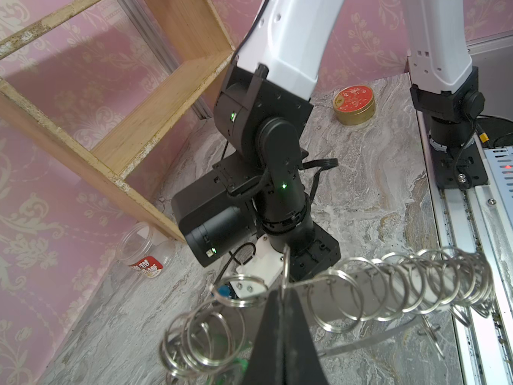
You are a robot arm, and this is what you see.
Prompt: Measure how far the round red-lidded tin located at [355, 103] and the flat grey strap located at [368, 339] are from each other.
[A] 27.5 centimetres [B] 44.0 centimetres
Response: B

Prompt: narrower than 16 centimetres, the round red-lidded tin?
[A] No [B] Yes
Response: B

Prompt: Which is farther out, the round red-lidded tin or the flat grey strap?
[A] the flat grey strap [B] the round red-lidded tin
Response: B

